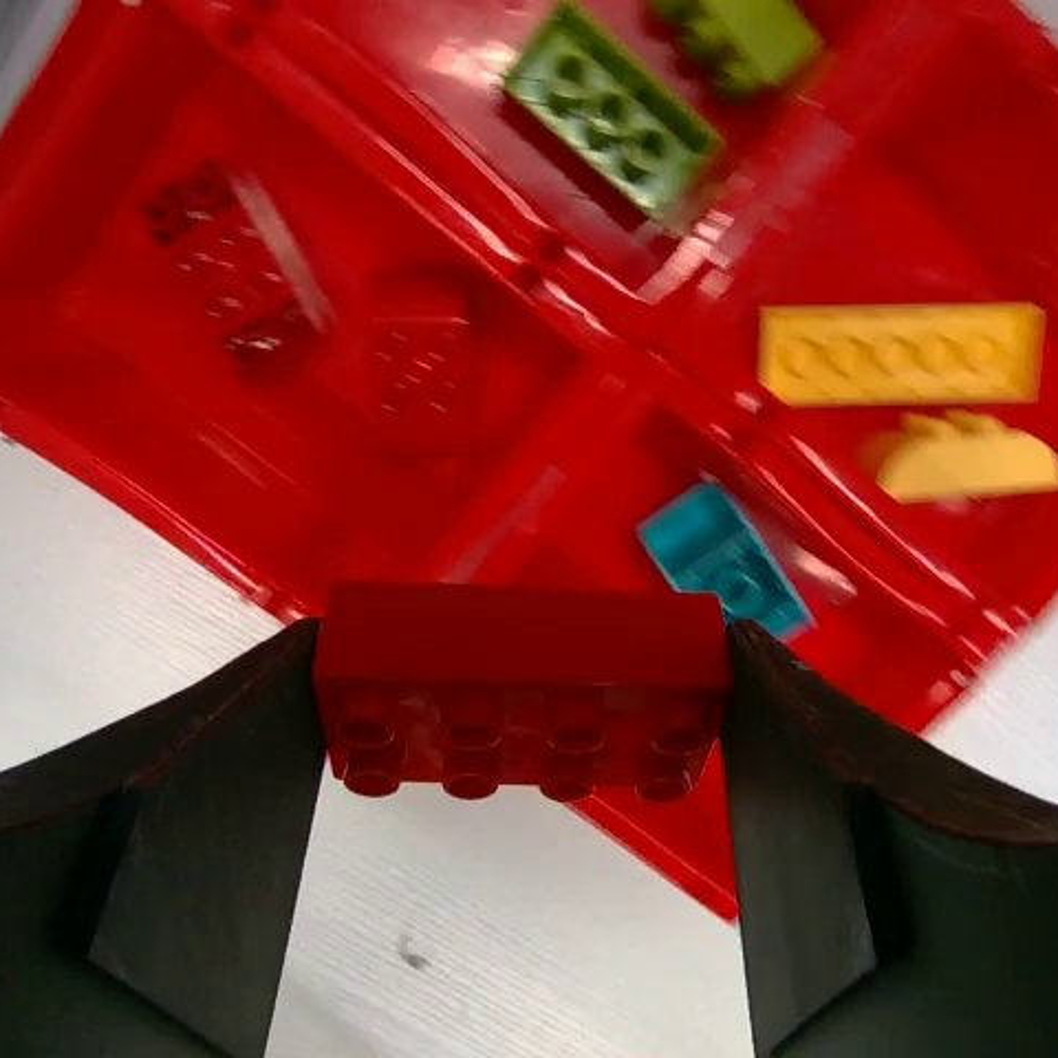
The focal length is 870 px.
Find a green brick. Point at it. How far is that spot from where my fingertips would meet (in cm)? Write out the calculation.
Where the fingertips would meet: pixel (517, 641), depth ≈ 14.9 cm
Green brick: pixel (574, 78), depth ≈ 25.9 cm
Forward = object depth − fingertip depth = 25.9 − 14.9 = 11.0 cm
Right of the fingertips ≈ 1.3 cm
Down from the fingertips ≈ -15.7 cm
Total distance = √(forward² + right² + down²) = √(11.0² + 1.3² + (-15.7)²) = 19.2 cm
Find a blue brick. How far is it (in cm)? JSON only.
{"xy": [702, 541], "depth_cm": 28.4}
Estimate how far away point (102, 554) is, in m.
0.310
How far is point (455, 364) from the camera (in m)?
0.279
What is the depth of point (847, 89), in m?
0.212
